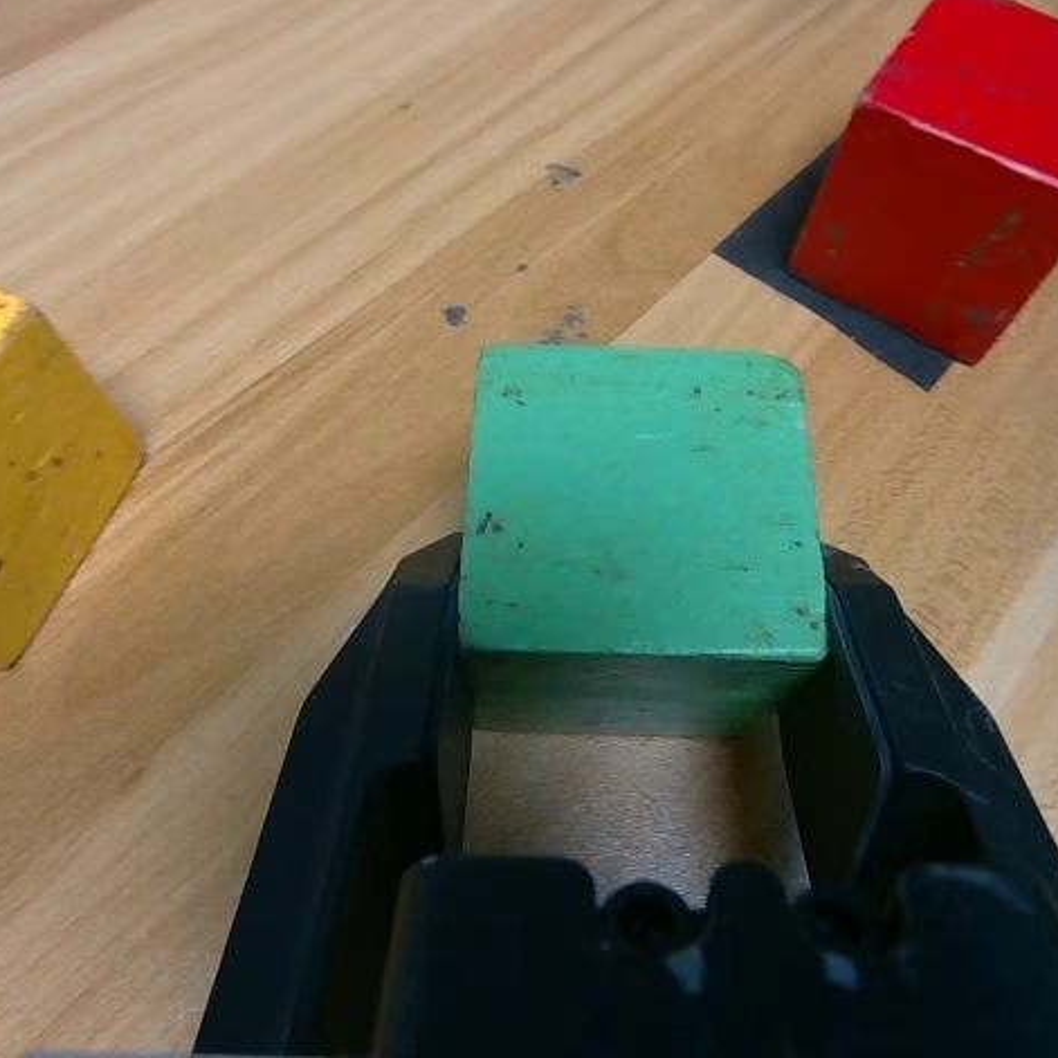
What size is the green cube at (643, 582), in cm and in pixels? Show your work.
Physical span ≈ 4.9 cm
Edge pixels: (643, 347), (643, 733)
Span in pixels = 733 − 347 = 386 px
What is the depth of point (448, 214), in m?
0.168
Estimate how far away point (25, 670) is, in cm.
12.2
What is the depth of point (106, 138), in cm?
17.3
